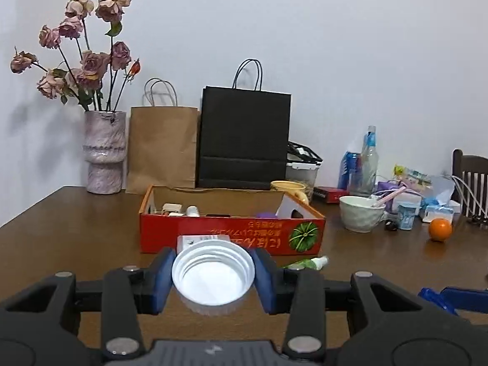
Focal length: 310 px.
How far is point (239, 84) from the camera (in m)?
0.951
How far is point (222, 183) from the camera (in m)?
0.889
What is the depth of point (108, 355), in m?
0.055
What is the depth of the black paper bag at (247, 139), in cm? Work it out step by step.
Physical span: about 26.1 cm
Edges: (197, 136), (287, 142)
Span in pixels = sqrt((287 - 197)^2 + (142 - 136)^2) = 90 px
Distance from the camera = focal length * physical span / span in pixels = 310 * 26.1 / 90 = 89.9 cm
